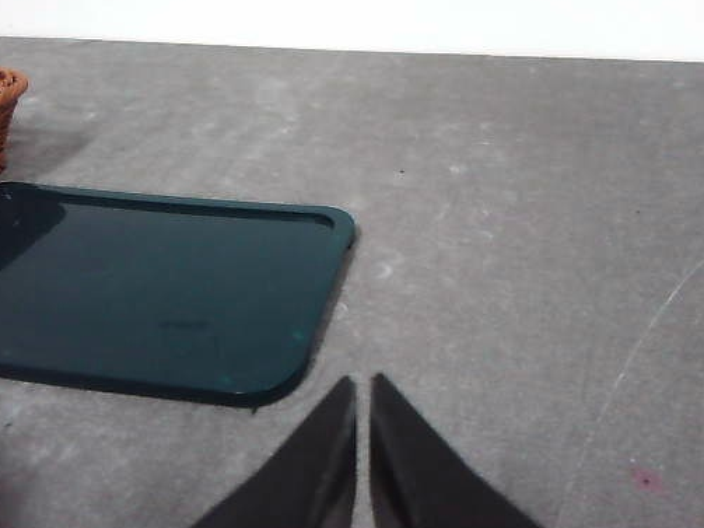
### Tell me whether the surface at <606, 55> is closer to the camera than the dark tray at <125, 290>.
No.

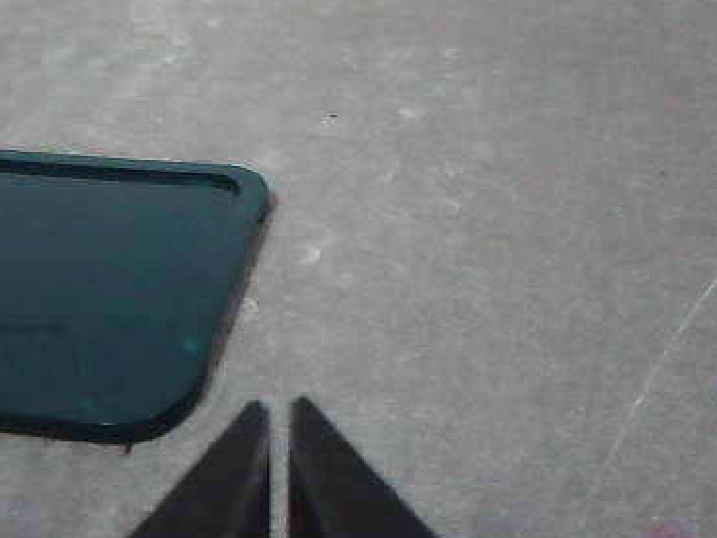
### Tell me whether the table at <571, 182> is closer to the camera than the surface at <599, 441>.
No.

